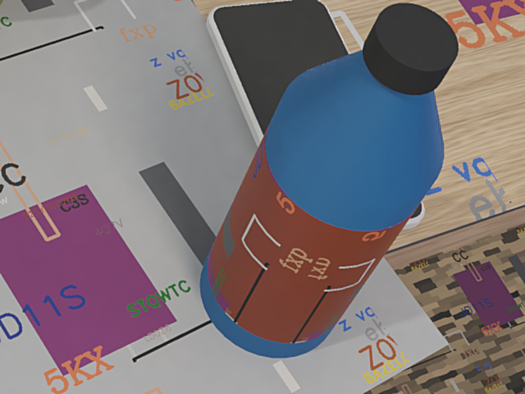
The bottle near (x=330, y=186) is at a depth of seventeen inches.
The spot at pixel (x=434, y=368) is more remote from the camera than the spot at pixel (x=403, y=180) by forty-four inches.
For the spot at pixel (x=341, y=311) versus the spot at pixel (x=368, y=193), closer to the camera is the spot at pixel (x=368, y=193).
In camera coordinates, the spot at pixel (x=308, y=178) has a depth of seventeen inches.
The bottle near (x=330, y=186) and the spot at pixel (x=434, y=368) are forty-five inches apart.
